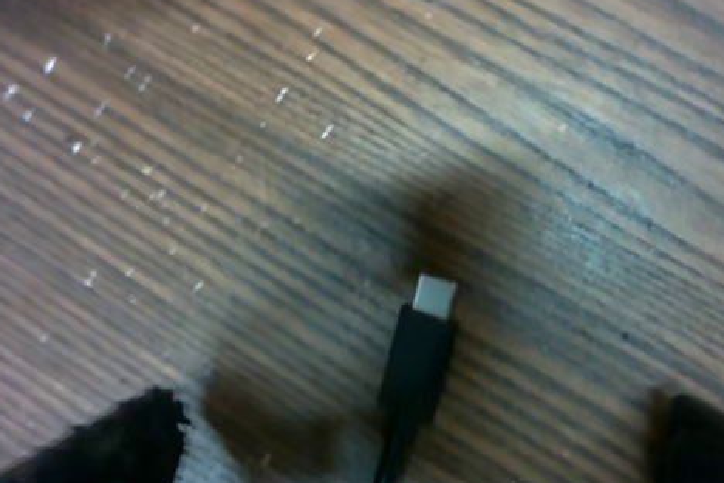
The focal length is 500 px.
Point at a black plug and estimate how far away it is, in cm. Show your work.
Position in the image: (421, 350)
Endpoints: (380, 391), (436, 404)
Span in pixels = sqrt((436 - 380)^2 + (404 - 391)^2) = 57 px
Physical span: about 1.1 cm
Distance from the camera = focal length * physical span / span in pixels = 500 * 1.1 / 57 = 9.6 cm
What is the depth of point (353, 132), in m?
0.11
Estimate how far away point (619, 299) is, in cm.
10.1
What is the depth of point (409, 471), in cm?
10.3
